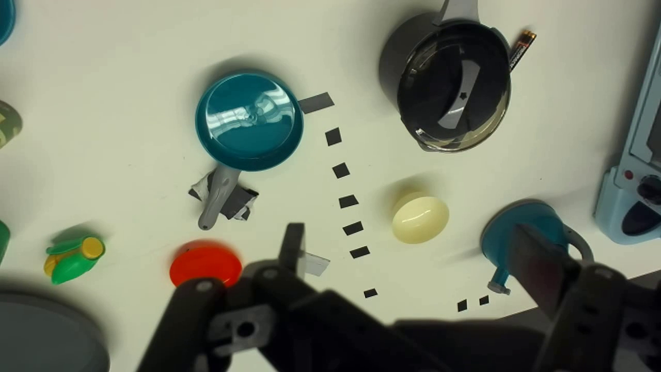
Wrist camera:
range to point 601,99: 0.497 metres
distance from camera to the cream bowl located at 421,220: 0.527 metres
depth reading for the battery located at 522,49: 0.429 metres
